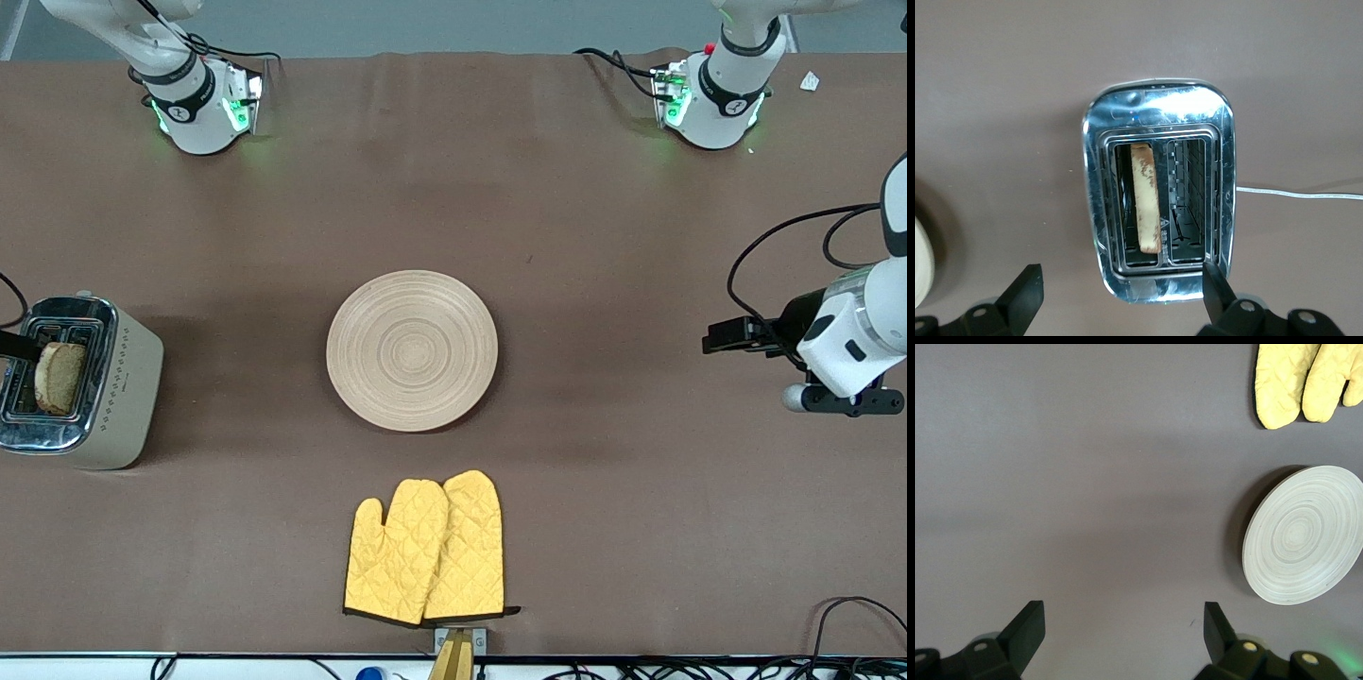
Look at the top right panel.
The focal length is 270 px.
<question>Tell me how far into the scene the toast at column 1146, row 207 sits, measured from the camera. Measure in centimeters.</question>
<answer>About 28 cm.</answer>
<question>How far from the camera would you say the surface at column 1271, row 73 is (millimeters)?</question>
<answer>About 413 mm.</answer>
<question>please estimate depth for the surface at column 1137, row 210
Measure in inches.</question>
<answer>About 11 in.</answer>
